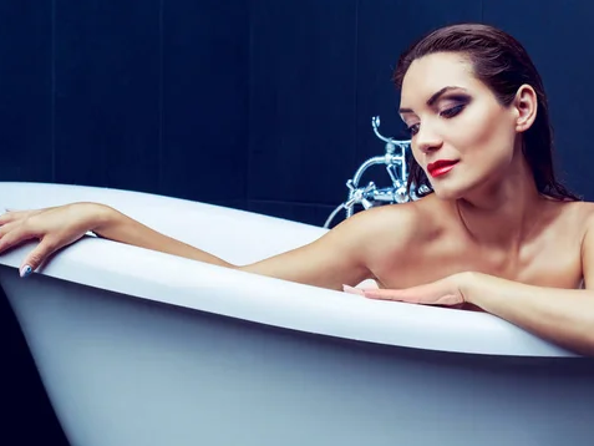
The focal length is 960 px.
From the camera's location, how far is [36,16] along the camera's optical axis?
234cm

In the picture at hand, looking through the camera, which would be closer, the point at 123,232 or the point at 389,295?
the point at 389,295

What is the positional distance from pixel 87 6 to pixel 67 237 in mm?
1377

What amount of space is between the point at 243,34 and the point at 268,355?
2.13 m

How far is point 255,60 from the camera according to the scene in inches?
125

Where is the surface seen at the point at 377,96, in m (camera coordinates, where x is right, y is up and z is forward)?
(0.24, 0.38, 2.89)

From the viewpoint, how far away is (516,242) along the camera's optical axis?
4.68 ft

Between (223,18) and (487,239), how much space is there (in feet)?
6.12

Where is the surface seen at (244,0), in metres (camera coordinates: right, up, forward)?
(-0.17, 0.73, 3.18)

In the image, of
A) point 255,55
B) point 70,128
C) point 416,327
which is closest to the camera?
point 416,327

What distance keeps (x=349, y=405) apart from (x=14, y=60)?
56.8 inches

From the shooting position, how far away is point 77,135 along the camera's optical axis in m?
2.50

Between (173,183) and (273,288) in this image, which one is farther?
(173,183)

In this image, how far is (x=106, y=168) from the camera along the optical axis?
2.62m

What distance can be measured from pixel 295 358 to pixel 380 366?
109mm

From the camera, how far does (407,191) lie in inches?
61.3

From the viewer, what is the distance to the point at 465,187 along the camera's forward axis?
1.28 metres

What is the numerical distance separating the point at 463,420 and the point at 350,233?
36 cm

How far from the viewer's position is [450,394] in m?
1.15

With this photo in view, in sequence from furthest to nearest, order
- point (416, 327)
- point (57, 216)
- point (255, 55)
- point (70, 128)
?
point (255, 55) > point (70, 128) > point (57, 216) > point (416, 327)

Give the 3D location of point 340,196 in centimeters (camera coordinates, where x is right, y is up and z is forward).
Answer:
(14, 8, 300)

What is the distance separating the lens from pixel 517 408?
45.1 inches

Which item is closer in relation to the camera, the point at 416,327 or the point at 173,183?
the point at 416,327
